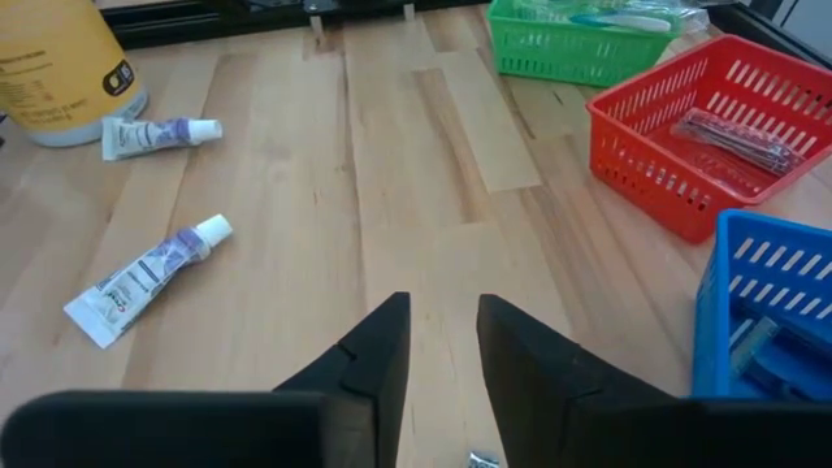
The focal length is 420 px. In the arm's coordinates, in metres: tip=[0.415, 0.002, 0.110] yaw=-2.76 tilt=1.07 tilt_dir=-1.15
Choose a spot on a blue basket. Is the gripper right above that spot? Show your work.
Blue basket: at (770, 265)
Where the gripper would land: (452, 439)
Gap right in the picture ≈ 0.166 m
Gap up in the picture ≈ 0.070 m
Picture right, in the arm's axes = (cos(yaw), sin(yaw)) = (cos(-2.76), sin(-2.76)) = (-0.928, -0.372)
Picture up, in the arm's axes = (-sin(yaw), cos(yaw)) = (0.372, -0.928)
Move = gap right × picture right + gap up × picture up = 0.166 × (-0.928, -0.372) + 0.070 × (0.372, -0.928) = (-0.128, -0.127) m
Target = tip + move = (0.415, 0.002) + (-0.128, -0.127) = (0.287, -0.125) m
Length of the move = √((-0.128)² + (-0.127)²) = 0.180 m
Lined up (within 0.02 m)? 0.180 ≥ 0.02, so no
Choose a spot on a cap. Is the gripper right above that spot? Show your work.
Cap: at (203, 129)
Where the gripper would land: (452, 439)
Gap right in the picture ≈ -0.190 m
Gap up in the picture ≈ 0.233 m
Picture right, in the arm's axes = (cos(yaw), sin(yaw)) = (cos(-2.76), sin(-2.76)) = (-0.928, -0.372)
Picture up, in the arm's axes = (-sin(yaw), cos(yaw)) = (0.372, -0.928)
Move = gap right × picture right + gap up × picture up = -0.190 × (-0.928, -0.372) + 0.233 × (0.372, -0.928) = (0.263, -0.146) m
Target = tip + move = (0.415, 0.002) + (0.263, -0.146) = (0.678, -0.144) m
Length of the move = √(0.263² + (-0.146)²) = 0.301 m
Lined up (within 0.02 m)? 0.301 ≥ 0.02, so no
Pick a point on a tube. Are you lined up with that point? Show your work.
Tube: at (108, 306)
Where the gripper would land: (452, 439)
Gap right in the picture ≈ -0.200 m
Gap up in the picture ≈ 0.073 m
Picture right, in the arm's axes = (cos(yaw), sin(yaw)) = (cos(-2.76), sin(-2.76)) = (-0.928, -0.372)
Picture up, in the arm's axes = (-sin(yaw), cos(yaw)) = (0.372, -0.928)
Move = gap right × picture right + gap up × picture up = -0.200 × (-0.928, -0.372) + 0.073 × (0.372, -0.928) = (0.213, 0.007) m
Target = tip + move = (0.415, 0.002) + (0.213, 0.007) = (0.628, 0.009) m
Length of the move = √(0.213² + 0.007²) = 0.213 m
Lined up (within 0.02 m)? 0.213 ≥ 0.02, so no
